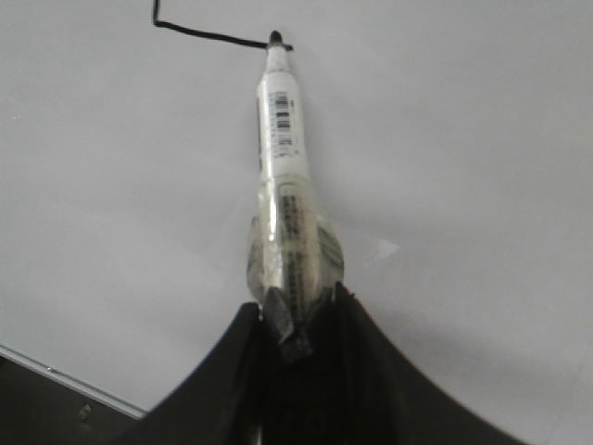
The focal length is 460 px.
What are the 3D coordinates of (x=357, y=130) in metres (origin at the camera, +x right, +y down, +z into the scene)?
(0.025, -0.032, 0.179)

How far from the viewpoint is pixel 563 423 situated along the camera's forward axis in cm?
21.6

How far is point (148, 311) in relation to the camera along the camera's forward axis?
0.300m

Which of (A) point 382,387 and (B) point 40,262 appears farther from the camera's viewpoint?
(B) point 40,262

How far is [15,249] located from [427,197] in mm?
285

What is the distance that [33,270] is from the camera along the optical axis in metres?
0.327

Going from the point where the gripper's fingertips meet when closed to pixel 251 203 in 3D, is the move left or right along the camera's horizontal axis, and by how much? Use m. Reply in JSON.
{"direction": "left", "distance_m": 0.023}

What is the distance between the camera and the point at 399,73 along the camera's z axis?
0.162 m

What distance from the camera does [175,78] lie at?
0.647 feet

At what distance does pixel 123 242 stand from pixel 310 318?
19.9 cm

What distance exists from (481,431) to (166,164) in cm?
19.2

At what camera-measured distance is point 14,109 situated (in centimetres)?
24.5

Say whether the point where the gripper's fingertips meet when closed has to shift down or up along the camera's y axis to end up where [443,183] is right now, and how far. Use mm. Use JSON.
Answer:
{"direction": "up", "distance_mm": 43}

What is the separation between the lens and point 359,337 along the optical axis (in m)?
0.093

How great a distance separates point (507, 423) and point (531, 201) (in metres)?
0.127

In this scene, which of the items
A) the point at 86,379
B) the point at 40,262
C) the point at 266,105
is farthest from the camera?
the point at 86,379

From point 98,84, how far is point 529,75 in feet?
0.590

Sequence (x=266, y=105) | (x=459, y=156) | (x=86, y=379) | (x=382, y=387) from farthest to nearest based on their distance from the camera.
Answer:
(x=86, y=379), (x=459, y=156), (x=266, y=105), (x=382, y=387)

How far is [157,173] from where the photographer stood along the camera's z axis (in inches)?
9.09

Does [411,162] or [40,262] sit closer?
[411,162]

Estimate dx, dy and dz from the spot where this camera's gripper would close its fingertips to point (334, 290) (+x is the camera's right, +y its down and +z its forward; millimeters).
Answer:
(8, -11, 4)

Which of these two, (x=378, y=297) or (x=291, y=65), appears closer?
(x=291, y=65)

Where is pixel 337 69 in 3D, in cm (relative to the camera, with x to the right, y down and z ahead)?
(1.6, -5.2, 16.9)

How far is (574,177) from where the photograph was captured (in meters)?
0.158

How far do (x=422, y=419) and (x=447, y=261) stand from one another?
13.7 cm

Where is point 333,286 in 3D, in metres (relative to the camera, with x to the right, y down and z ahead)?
(0.011, 0.021, 0.125)

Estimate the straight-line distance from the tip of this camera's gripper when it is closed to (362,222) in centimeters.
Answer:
9.2
